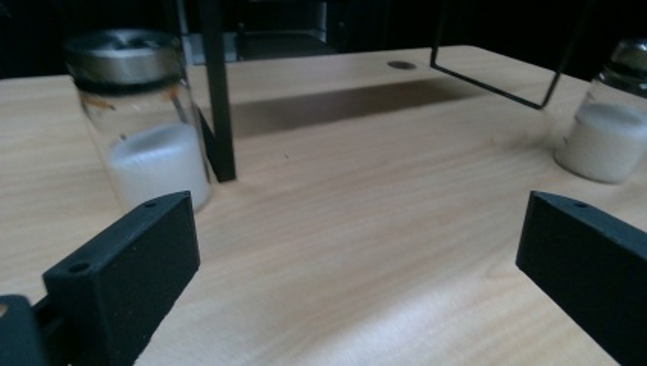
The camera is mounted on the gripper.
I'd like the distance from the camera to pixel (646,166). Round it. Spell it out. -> twenty-eight centimetres
